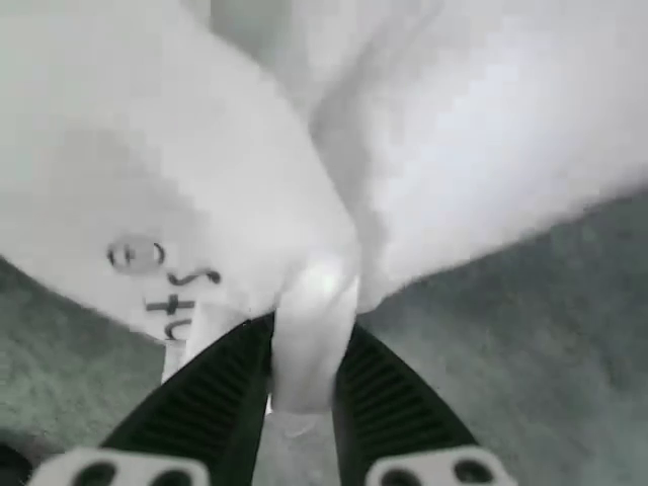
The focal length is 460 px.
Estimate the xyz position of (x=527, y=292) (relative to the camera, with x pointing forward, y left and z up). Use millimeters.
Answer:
(146, -61, -16)

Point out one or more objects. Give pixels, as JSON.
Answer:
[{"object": "white shirt", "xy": [204, 152]}]

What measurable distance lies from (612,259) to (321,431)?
0.13 metres

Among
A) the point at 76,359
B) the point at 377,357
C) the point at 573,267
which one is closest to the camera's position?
the point at 377,357

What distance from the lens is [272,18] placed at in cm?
10.4

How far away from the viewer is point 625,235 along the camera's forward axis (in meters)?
0.13

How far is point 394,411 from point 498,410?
10.6 cm

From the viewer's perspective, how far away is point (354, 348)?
0.12m

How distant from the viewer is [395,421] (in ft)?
0.29

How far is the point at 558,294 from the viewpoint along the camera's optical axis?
0.14 metres

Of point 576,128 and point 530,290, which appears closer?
point 576,128

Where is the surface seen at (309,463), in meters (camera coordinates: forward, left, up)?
(0.208, 0.012, -0.100)

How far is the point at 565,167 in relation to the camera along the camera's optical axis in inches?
4.73

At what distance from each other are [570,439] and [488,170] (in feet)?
0.44

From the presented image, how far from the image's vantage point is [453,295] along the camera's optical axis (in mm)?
149

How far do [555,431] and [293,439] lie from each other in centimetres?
10.8

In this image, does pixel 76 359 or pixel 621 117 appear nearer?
pixel 621 117

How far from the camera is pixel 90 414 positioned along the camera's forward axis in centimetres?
20.0
